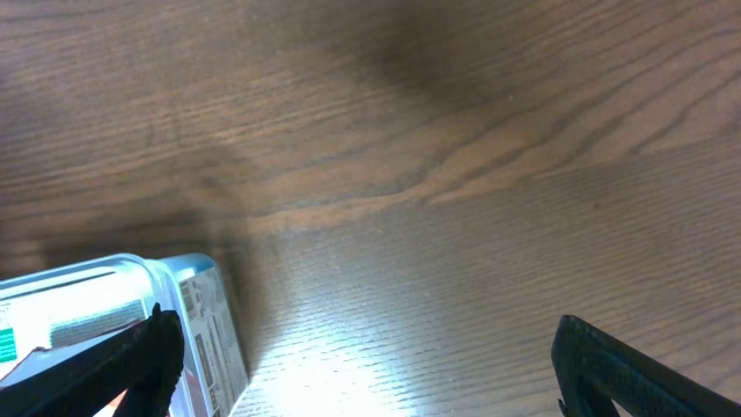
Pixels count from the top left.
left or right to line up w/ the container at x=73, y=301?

left

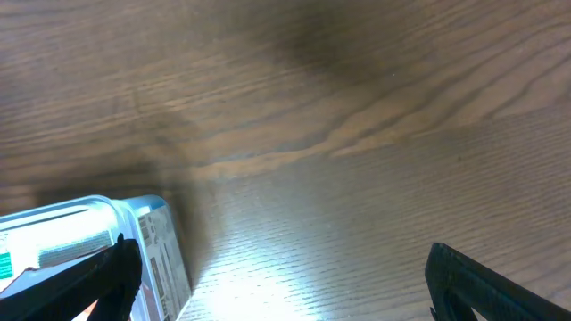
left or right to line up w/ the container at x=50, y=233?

left

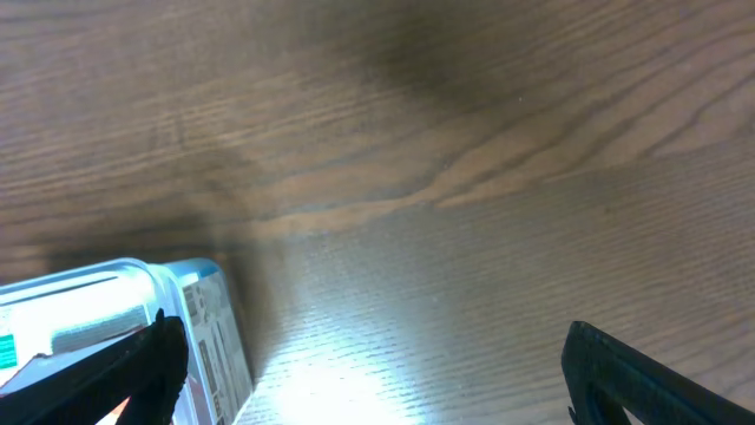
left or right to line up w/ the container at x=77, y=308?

left

